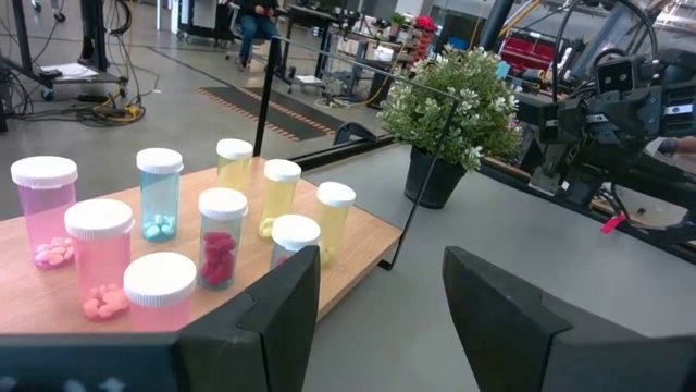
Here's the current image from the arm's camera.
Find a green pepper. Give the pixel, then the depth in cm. green pepper not visible
